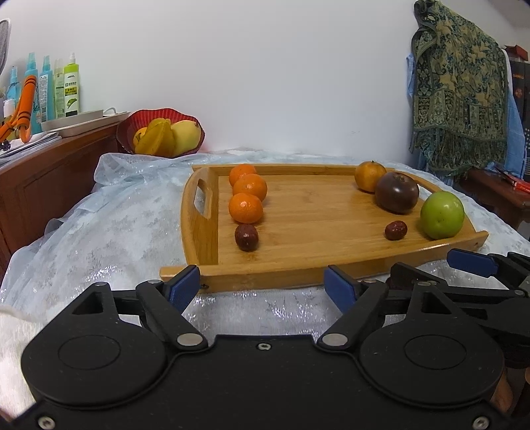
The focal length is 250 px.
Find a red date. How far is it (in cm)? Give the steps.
Pixel: (246, 236)
Opposite edges: (246, 224), (246, 252)
Size in pixels = 252 − 224 = 28 px
Actual size ≈ 2.6 cm
Distance from the camera = focal length × actual size / size in pixels = 250 × 2.6 / 28 = 23.2 cm
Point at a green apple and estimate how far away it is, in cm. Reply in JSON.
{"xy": [442, 215], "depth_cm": 22.1}
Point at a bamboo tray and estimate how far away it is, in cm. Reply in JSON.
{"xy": [314, 265], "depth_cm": 18.4}
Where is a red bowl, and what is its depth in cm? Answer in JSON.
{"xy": [132, 127], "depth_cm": 52.6}
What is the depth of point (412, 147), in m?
0.71
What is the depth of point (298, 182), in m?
0.38
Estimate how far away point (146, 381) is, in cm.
4.1
